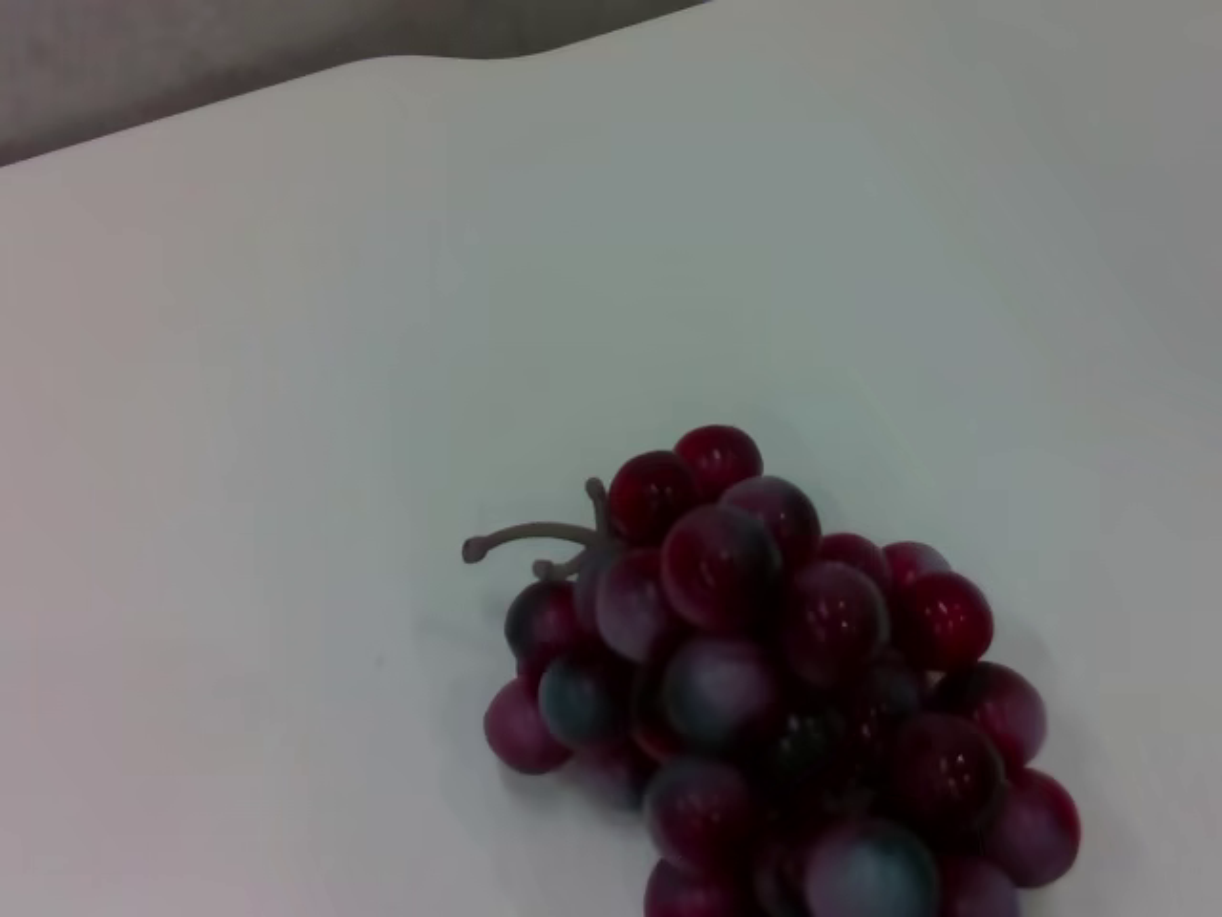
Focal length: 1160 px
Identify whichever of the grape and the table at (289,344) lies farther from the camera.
I'd go with the table.
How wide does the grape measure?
It's about 1.9 centimetres across.
